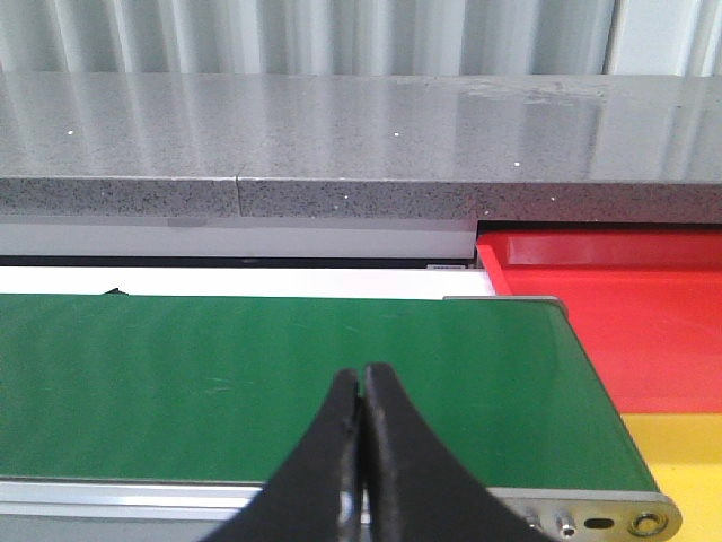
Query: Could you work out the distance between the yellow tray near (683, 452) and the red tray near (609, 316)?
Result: approximately 0.154 m
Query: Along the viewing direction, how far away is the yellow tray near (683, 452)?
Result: approximately 0.326 m
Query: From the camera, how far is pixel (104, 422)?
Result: approximately 0.266 m
